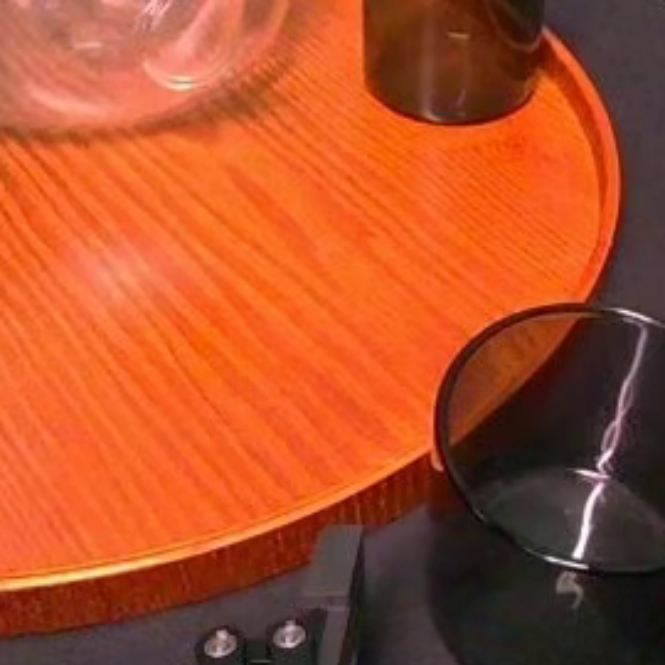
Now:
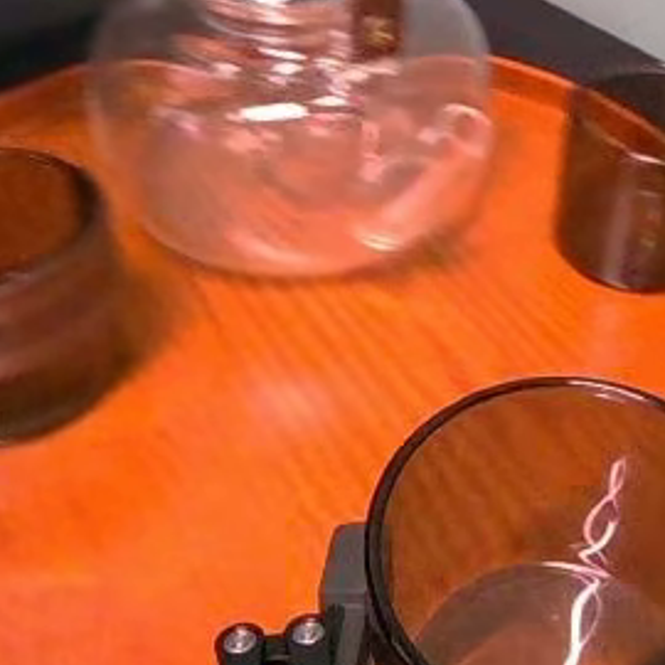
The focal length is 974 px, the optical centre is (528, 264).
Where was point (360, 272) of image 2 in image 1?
[162, 122]
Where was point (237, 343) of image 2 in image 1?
[35, 199]
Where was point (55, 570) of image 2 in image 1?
out of view
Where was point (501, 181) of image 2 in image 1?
[313, 34]
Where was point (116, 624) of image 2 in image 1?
out of view
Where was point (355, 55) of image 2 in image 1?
out of view
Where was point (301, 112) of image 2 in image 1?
out of view
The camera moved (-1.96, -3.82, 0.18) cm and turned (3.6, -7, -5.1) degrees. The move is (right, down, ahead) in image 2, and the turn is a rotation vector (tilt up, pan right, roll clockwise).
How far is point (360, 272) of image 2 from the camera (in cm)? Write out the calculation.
Same point in image 1: (162, 122)
Lens distortion: small
Corrected for the turn = (162, 122) rotated by (-3.6, 7, 5.1) degrees = (305, 163)
Disparity in y = 163 - 272 = -109 px
Pixels from centre = 163 - 264 = -101 px
Depth = (focal length * move down - pixels from centre * move ahead) / disparity = (974 * (-3.82) - (-101) * 0.18) / (-109) = (-3720.68 - (-18.18)) / (-109) = -3702.5 / (-109) = 34.0 cm
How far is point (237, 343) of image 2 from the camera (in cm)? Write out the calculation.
Same point in image 1: (35, 199)
Lens distortion: small
Corrected for the turn = (35, 199) rotated by (-3.6, 7, 5.1) degrees = (182, 226)
Disparity in y = 226 - 343 = -117 px
Pixels from centre = 226 - 264 = -38 px
Depth = (focal length * move down - pixels from centre * move ahead) / disparity = (974 * (-3.82) - (-38) * 0.18) / (-117) = (-3720.68 - (-6.84)) / (-117) = -3713.84 / (-117) = 31.7 cm
